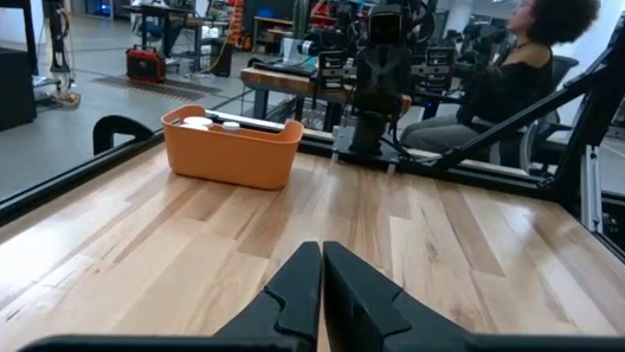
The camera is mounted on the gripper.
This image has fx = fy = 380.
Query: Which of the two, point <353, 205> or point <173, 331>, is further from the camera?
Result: point <353, 205>
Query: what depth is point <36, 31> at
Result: approximately 3583mm
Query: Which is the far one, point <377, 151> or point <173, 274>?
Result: point <377, 151>
